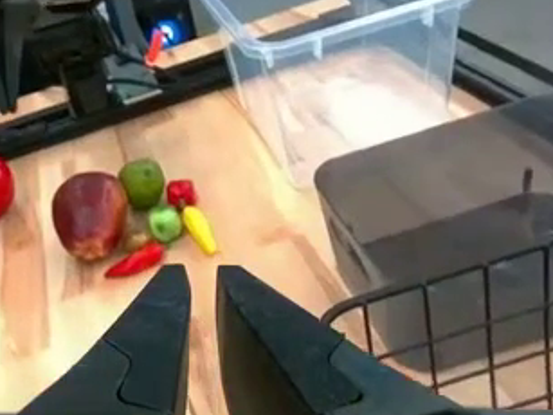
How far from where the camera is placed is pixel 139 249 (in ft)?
1.629

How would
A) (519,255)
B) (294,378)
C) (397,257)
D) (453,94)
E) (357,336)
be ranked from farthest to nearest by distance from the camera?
1. (453,94)
2. (397,257)
3. (357,336)
4. (519,255)
5. (294,378)

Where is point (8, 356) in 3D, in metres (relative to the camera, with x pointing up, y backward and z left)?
(-0.117, -0.428, 0.208)

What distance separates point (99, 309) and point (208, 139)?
0.820ft

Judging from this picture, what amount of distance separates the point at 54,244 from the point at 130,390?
50.8 centimetres

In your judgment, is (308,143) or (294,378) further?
(308,143)

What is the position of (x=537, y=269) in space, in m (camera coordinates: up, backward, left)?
(-0.028, -0.292, -0.114)

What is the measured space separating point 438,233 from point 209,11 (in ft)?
0.913

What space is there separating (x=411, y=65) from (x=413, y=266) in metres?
0.161

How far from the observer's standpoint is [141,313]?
0.267 feet

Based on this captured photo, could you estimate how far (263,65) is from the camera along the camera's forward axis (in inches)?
17.88

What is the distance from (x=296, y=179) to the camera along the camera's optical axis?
1.776 feet

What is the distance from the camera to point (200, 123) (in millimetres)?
673

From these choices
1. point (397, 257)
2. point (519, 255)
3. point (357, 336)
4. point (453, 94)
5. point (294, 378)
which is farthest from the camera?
point (453, 94)

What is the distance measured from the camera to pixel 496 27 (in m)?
2.710

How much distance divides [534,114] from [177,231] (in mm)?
285

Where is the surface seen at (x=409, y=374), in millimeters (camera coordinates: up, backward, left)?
(-102, -383, -78)

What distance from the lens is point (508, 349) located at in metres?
0.387

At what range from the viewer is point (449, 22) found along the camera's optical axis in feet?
1.568

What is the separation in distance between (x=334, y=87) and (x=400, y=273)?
0.154 metres

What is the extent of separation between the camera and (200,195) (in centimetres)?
56.3

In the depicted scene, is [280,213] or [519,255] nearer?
[519,255]

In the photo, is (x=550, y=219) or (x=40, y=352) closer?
(x=40, y=352)
